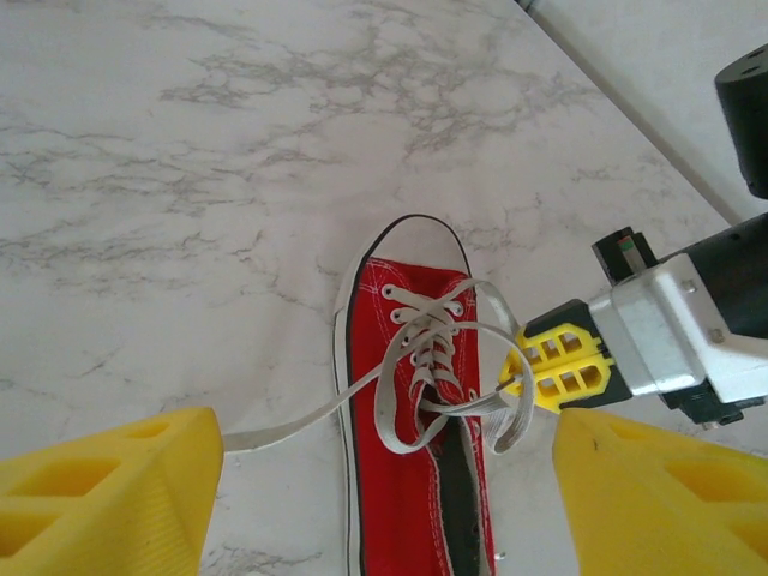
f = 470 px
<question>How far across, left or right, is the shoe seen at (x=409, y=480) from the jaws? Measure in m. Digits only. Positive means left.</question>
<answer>-0.010</answer>
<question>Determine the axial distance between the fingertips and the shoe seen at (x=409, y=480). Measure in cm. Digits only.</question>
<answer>7.6</answer>
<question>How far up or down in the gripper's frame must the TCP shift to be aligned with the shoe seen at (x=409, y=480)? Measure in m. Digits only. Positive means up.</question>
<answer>-0.113</answer>
